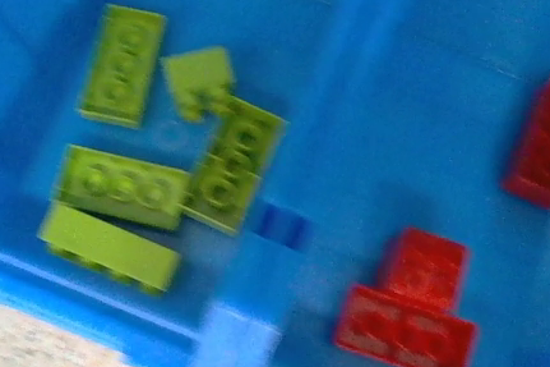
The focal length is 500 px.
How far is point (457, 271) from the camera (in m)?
0.23
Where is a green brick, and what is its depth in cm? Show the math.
Pixel: (116, 93)
Opposite edges: (95, 59), (152, 73)
Size in pixels = √((152 − 95)² + (73 − 59)²) = 59 px
Real size ≈ 3.3 cm
Distance = focal length × real size / size in pixels = 500 × 3.3 / 59 = 28.0 cm
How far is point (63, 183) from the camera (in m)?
0.26
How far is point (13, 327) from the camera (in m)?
0.26
